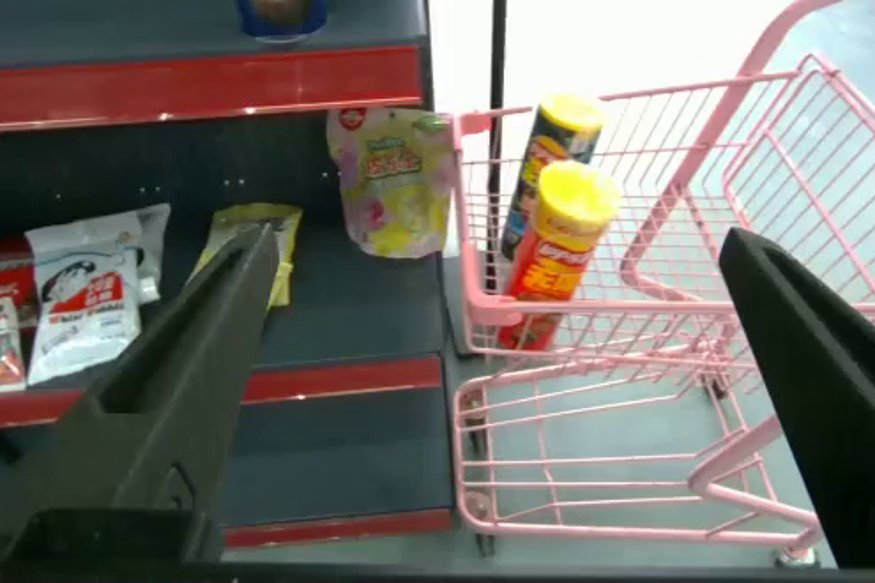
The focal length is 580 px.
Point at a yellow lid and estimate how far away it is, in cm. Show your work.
Location: (573, 112)
Endpoints: (542, 103), (603, 120)
Size in pixels = √((603 − 542)² + (120 − 103)²) = 63 px
Actual size ≈ 6.1 cm
Distance = focal length × actual size ÷ size in pixels = 580 × 6.1 ÷ 63 = 56.2 cm
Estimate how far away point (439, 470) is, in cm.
102.8
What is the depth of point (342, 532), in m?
1.00
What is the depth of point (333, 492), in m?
1.01
